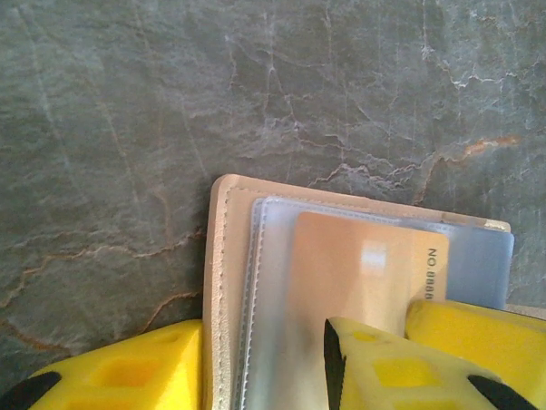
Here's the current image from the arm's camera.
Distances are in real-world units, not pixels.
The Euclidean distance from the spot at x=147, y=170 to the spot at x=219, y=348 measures 4.6 centimeters.
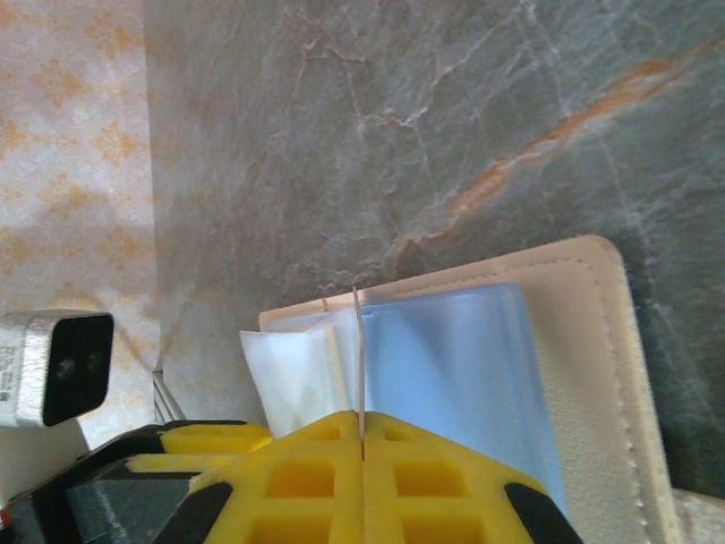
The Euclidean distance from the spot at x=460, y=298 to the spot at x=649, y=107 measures 5.3 centimeters.
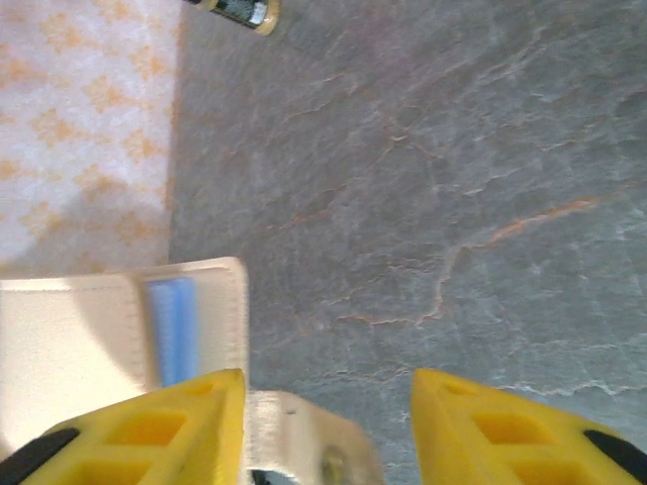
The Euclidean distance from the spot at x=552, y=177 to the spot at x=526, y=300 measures 6.5 centimeters.
